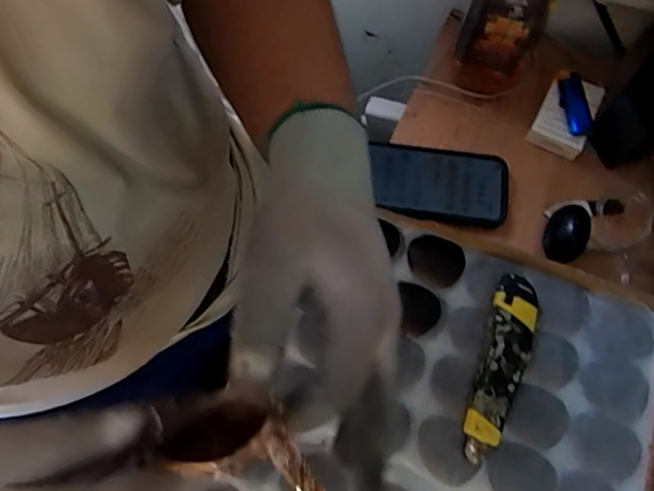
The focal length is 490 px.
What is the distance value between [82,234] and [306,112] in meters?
0.143

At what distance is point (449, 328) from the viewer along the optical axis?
44.9 cm

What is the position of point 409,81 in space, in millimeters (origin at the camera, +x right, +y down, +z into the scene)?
(100, -198, 585)

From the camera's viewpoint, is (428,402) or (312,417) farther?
(428,402)

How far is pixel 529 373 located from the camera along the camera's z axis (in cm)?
42.7

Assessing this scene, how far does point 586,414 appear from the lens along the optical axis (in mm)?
415

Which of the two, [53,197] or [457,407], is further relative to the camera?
[457,407]

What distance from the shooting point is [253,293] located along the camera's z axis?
0.219 m

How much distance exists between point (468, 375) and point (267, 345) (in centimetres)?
27.0

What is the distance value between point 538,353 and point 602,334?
0.060 m

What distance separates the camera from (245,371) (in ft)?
0.694

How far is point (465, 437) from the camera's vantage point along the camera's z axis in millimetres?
402

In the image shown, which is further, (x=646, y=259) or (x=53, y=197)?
(x=646, y=259)

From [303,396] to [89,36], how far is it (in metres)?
0.179

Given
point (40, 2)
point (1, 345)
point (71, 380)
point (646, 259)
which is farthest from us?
point (646, 259)

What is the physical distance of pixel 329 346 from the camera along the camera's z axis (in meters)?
0.216

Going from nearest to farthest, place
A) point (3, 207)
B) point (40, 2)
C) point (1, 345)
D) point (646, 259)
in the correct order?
point (40, 2) → point (3, 207) → point (1, 345) → point (646, 259)

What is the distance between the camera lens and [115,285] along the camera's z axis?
11.87 inches

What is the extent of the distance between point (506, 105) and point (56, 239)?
1.626ft

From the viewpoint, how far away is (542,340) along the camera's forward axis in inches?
17.22

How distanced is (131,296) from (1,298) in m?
0.071

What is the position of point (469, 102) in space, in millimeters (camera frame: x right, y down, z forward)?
(168, -168, 572)

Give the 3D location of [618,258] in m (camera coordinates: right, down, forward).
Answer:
(0.300, 0.013, 0.499)
